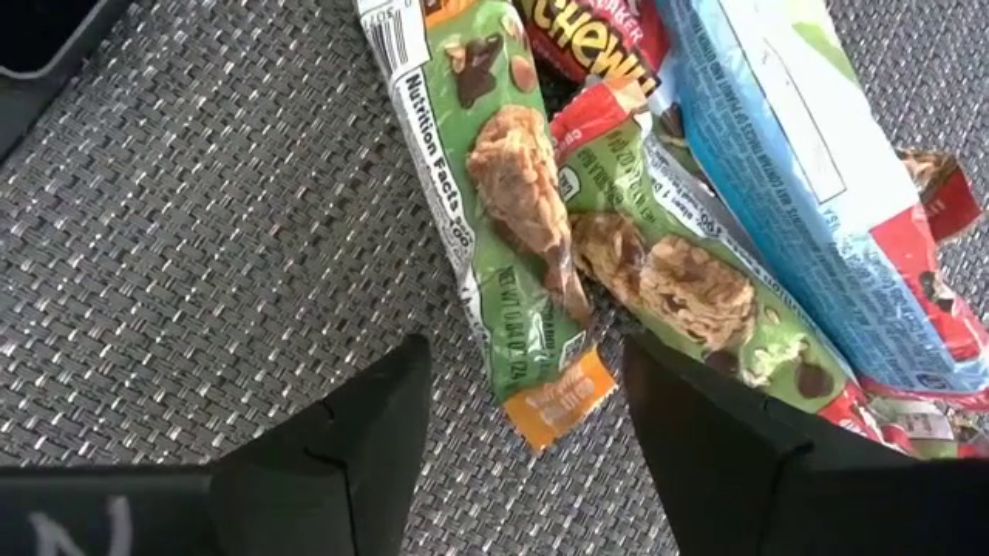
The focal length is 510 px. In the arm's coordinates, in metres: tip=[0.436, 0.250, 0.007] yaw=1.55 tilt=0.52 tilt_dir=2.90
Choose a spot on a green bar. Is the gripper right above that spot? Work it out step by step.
Green bar: pixel (495, 218)
Spot straight below the gripper: (539, 359)
Gap right in the image ≈ -0.012 m
Gap up in the image ≈ 0.026 m
Image right, in the arm's axes = (cos(yaw), sin(yaw)) = (cos(1.55), sin(1.55)) = (0.021, 1.000)
Image up, in the arm's axes = (-sin(yaw), cos(yaw)) = (-1.000, 0.021)
Move = gap right × image right + gap up × image up = -0.012 × (0.021, 1.000) + 0.026 × (-1.000, 0.021) = (-0.026, -0.011) m
Target = tip + move = (0.436, 0.250) + (-0.026, -0.011) = (0.410, 0.239) m
Distance to move = √((-0.026)² + (-0.011)²) = 0.028 m
Lined up (within 0.02 m)? 0.028 ≥ 0.02, so no
